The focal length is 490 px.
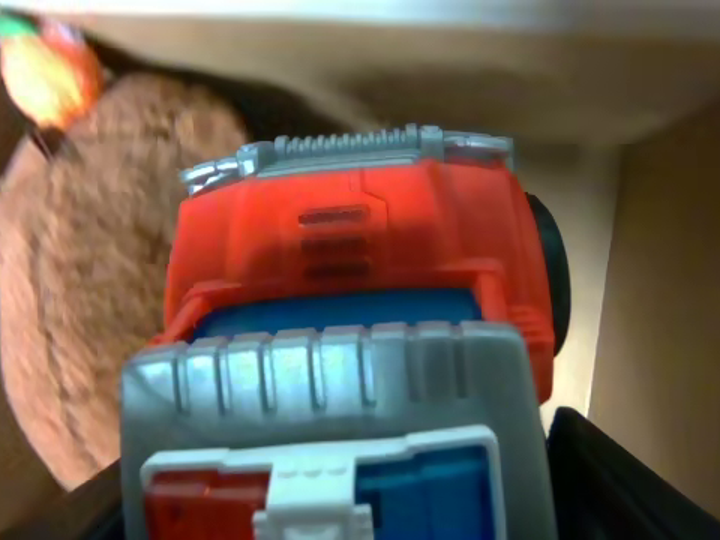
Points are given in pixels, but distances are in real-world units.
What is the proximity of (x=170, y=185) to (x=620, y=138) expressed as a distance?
0.132 meters

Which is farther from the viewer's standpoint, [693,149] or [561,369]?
[561,369]

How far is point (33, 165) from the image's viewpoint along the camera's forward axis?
0.371ft

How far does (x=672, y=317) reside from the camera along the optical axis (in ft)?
0.406

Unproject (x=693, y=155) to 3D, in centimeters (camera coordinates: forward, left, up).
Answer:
(11.8, -8.5, 2.9)

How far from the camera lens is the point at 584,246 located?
16.9 centimetres

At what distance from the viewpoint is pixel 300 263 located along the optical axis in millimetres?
68

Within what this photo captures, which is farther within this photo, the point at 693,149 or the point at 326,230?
the point at 693,149

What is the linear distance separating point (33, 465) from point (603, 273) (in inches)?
7.59

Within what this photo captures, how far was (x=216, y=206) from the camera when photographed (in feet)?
0.247

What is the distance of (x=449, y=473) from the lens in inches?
2.13

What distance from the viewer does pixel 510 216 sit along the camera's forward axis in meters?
0.073

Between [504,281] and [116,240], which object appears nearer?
[504,281]

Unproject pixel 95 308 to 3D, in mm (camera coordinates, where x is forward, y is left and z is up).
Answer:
(105, 56, -8)

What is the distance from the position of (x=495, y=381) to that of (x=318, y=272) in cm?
2.8

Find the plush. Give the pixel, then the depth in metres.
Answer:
[71,345], 0.103 metres

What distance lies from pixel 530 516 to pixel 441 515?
0.011 metres

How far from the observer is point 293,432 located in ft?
0.187
